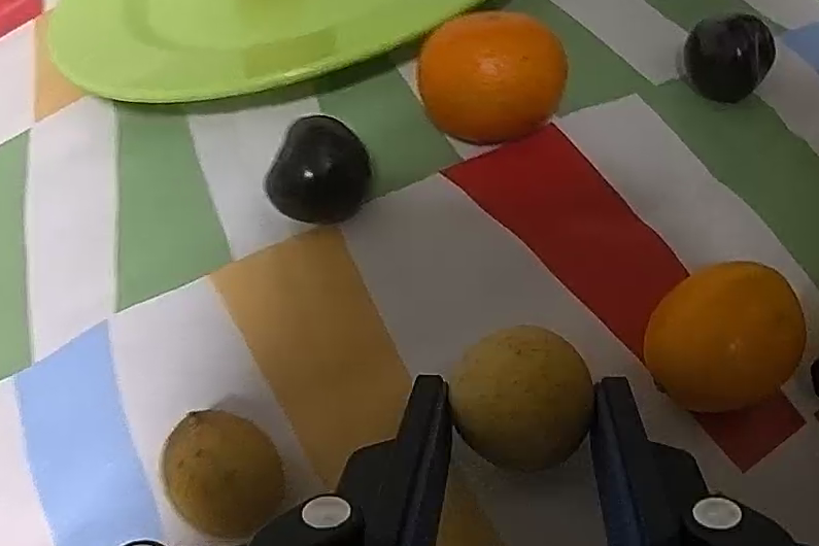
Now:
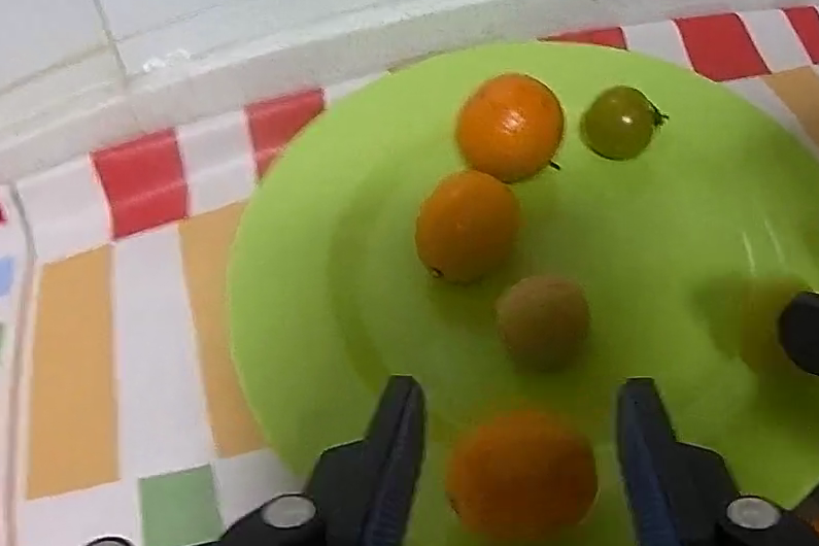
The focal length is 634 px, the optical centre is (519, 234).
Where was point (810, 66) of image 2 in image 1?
out of view
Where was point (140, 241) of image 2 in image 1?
[7, 38]
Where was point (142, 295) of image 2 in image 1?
[3, 63]
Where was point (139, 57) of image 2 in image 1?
out of view
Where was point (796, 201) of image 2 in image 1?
out of view
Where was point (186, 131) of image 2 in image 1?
out of view
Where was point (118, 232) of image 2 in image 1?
out of view
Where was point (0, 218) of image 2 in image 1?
out of view
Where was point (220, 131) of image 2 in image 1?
out of view
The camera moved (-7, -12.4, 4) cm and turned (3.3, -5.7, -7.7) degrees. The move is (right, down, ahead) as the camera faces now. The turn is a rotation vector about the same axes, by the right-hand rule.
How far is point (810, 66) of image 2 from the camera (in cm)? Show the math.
In image 1: out of view, so can't triangulate
Estimated depth ≈ 30.9 cm
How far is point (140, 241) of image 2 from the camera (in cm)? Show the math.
In image 1: (7, 38)
Lens distortion: too large to triangulate
Estimated depth ≈ 22.8 cm
